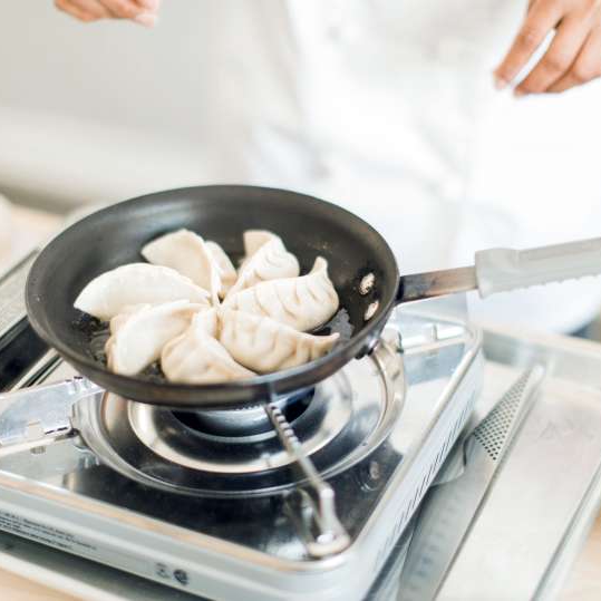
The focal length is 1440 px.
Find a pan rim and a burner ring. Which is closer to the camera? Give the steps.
Pan rim: pixel (235, 388), depth ≈ 80.4 cm
Burner ring: pixel (249, 454), depth ≈ 89.7 cm
Compare the depths: 80.4 < 89.7
Closer to the camera: pan rim
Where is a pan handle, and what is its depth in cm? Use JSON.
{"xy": [549, 263], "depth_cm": 86.2}
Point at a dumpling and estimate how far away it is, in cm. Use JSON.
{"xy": [136, 289], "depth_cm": 94.5}
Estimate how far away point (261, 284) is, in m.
0.935
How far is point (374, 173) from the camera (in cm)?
122.0
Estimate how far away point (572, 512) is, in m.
0.911
